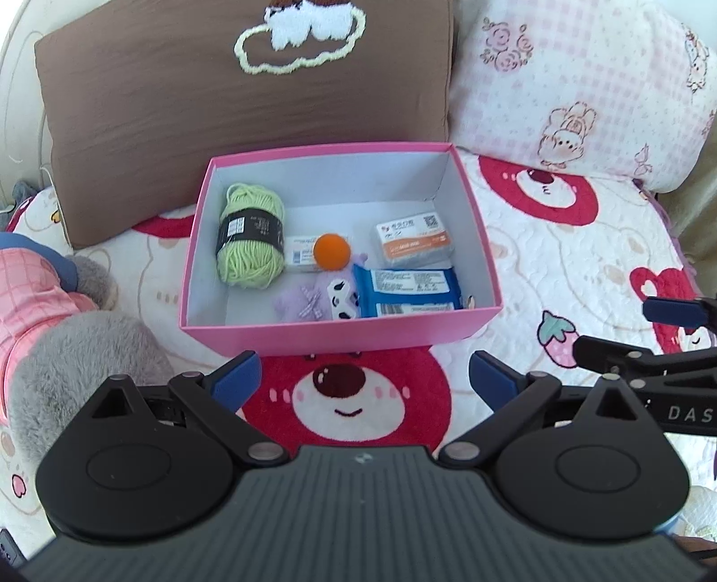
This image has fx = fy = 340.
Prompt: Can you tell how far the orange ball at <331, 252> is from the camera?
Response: ~0.351 meters

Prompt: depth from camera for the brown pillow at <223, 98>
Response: ~0.333 meters

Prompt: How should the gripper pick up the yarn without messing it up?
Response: Close gently around the middle where the paper band is, so the loose strands don't snag.

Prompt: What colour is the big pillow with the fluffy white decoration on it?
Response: The big pillow is brown.

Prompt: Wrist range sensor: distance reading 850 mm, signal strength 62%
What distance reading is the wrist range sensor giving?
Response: 850 mm

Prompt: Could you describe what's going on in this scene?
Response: An open box holding yarn, a small ball, a soft toy and some packages sits on a bed with a cartoon bear cover. Two pillows lie behind it and a grey plush toy in pink clothing is off to the left. Black gripper parts with blue pads reach in from the bottom and right.

